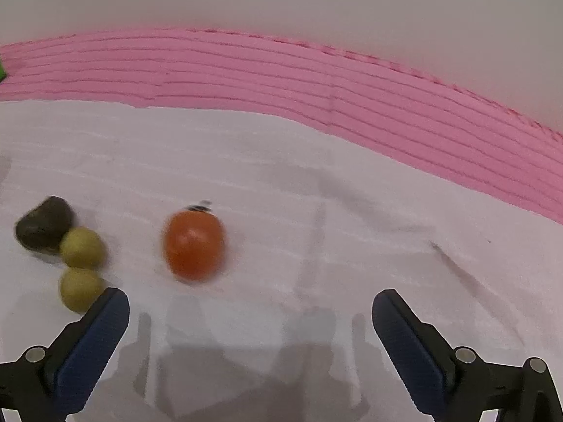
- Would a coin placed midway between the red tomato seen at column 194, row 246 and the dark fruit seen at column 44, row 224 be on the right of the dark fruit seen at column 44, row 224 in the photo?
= yes
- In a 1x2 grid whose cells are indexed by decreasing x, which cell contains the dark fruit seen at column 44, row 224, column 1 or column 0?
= column 1
